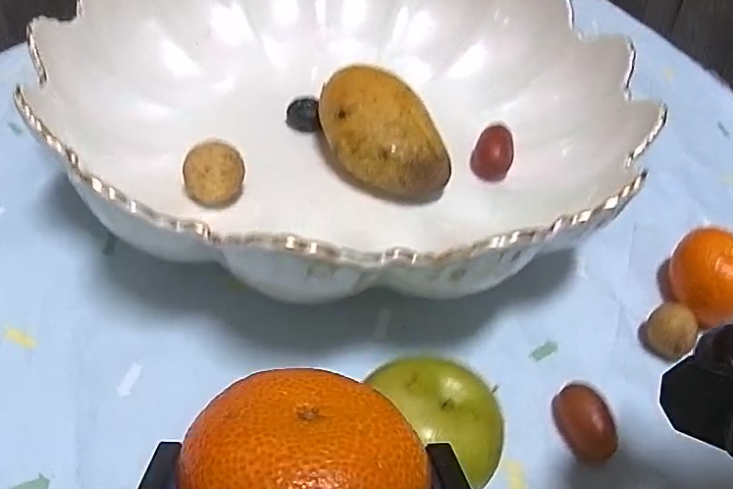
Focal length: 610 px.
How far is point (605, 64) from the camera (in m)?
0.256
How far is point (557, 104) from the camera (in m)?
0.276
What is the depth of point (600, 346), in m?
0.219
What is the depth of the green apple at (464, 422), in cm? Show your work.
Actual size: about 4.0 cm
Endpoints: (400, 358), (500, 458)
Size in pixels = sqrt((500 - 400)^2 + (458 - 358)^2) = 141 px
Distance = focal length * actual size / size in pixels = 610 * 4.0 / 141 = 17.3 cm
